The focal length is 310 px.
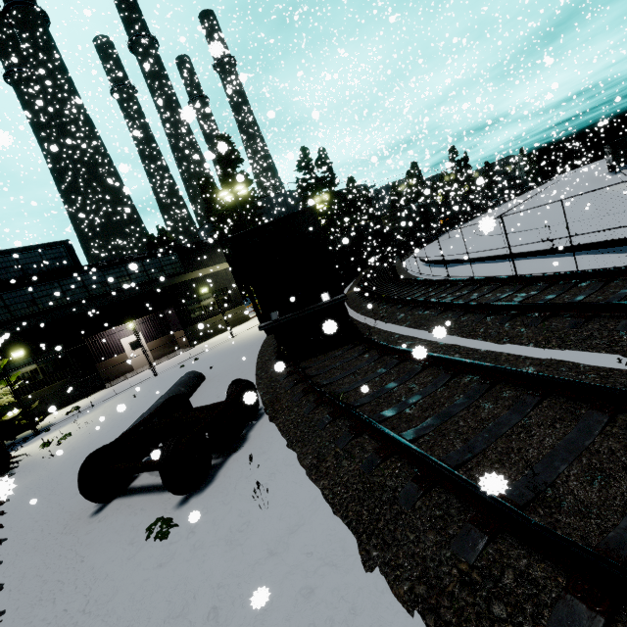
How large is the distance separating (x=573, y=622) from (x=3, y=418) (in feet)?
72.6

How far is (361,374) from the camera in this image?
715 cm

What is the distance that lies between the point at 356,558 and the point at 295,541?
0.78 m

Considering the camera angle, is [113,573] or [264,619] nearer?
[264,619]

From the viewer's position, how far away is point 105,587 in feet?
12.8

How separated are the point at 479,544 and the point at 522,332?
4.92 metres

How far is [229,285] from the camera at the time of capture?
27.4 metres

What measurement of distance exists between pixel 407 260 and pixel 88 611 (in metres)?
30.4

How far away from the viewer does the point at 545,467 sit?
3160mm

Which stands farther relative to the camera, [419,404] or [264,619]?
[419,404]

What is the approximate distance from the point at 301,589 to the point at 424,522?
1338 millimetres

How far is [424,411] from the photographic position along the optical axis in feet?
16.0

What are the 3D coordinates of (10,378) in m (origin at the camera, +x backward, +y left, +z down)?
(-14.71, 14.23, 3.06)

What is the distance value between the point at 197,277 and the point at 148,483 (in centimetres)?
2131

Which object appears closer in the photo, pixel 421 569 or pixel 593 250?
pixel 421 569

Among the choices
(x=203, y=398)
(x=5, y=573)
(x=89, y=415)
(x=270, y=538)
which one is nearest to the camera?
(x=270, y=538)

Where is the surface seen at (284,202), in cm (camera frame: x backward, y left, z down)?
(-4366, 402, -1548)

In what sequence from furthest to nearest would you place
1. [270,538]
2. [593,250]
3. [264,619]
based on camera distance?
[593,250], [270,538], [264,619]

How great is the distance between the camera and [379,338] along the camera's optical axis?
9.27 metres

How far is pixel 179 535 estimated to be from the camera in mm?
4320

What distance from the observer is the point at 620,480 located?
2789 millimetres

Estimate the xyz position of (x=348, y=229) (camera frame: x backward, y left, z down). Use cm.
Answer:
(-3541, -393, -946)

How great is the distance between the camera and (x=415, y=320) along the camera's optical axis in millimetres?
9789
